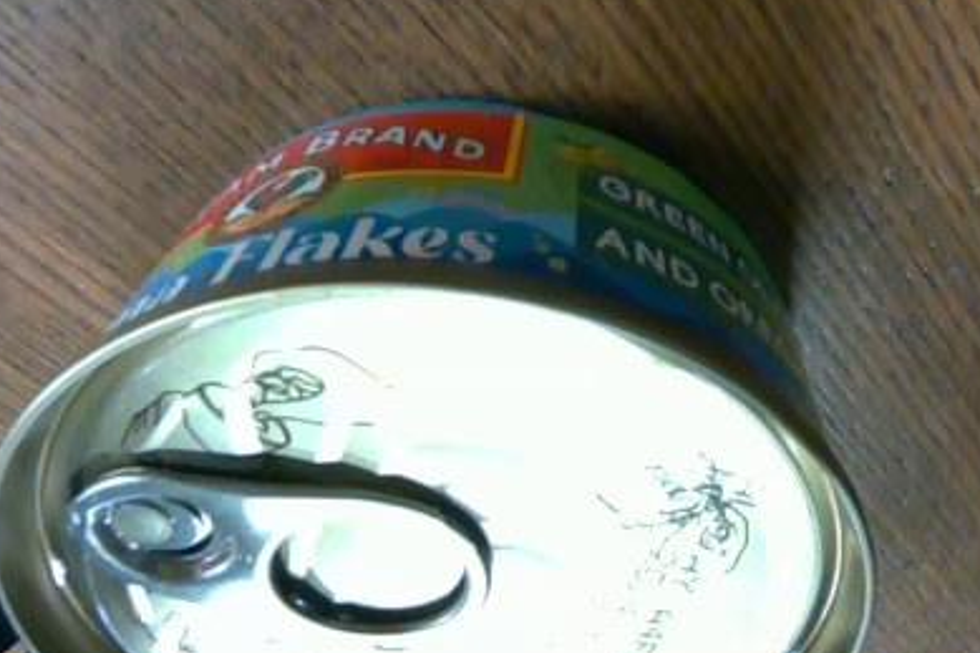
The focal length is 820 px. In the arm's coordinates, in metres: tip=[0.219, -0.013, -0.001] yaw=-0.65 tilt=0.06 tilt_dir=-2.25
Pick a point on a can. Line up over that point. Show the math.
Can: pixel (429, 442)
Going straight down, the gripper lands at: (598, 507)
Error right in the picture ≈ -0.014 m
Error up in the picture ≈ 0.025 m
Picture right, in the arm's axes = (cos(yaw), sin(yaw)) = (cos(-0.65), sin(-0.65)) = (0.796, -0.605)
Picture up, in the arm's axes = (-sin(yaw), cos(yaw)) = (0.605, 0.796)
Move = error right × picture right + error up × picture up = -0.014 × (0.796, -0.605) + 0.025 × (0.605, 0.796) = (0.004, 0.028) m
Goal = tip + move = (0.219, -0.013) + (0.004, 0.028) = (0.223, 0.015) m
Length of the move = √(0.004² + 0.028²) = 0.028 m
Lined up before the move (within 0.02 m)? 0.028 ≥ 0.02, so no
